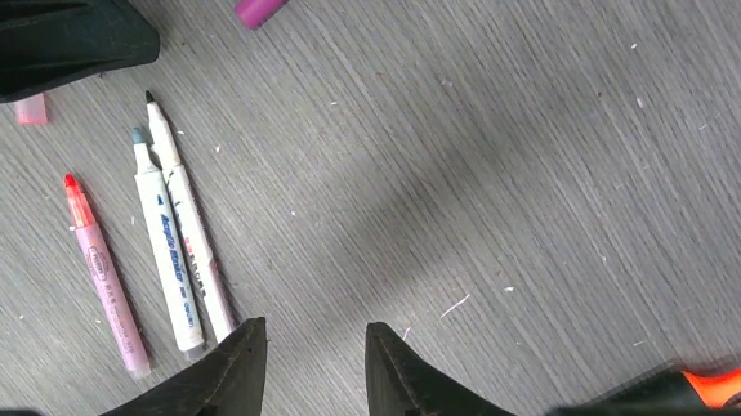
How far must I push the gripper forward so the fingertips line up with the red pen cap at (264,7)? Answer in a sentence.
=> Ignoring sideways offset, the red pen cap at (264,7) is ahead of the fingertips along the approach axis by 5.1 inches.
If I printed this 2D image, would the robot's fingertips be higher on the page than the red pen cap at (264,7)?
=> No.
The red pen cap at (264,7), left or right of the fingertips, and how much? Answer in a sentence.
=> Centering the tool tip on the red pen cap at (264,7) calls for a sideways translation of 0.8 inches to the left.
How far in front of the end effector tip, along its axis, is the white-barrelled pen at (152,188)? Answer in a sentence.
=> The white-barrelled pen at (152,188) lies ahead of the gripper tips, along the gripper axis, by 3.7 inches.
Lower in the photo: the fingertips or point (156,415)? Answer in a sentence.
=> Point (156,415) is lower in the photo.
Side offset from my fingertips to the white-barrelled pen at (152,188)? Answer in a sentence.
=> Measured left/right from the fingertips, the white-barrelled pen at (152,188) sits 3.0 inches to the left.
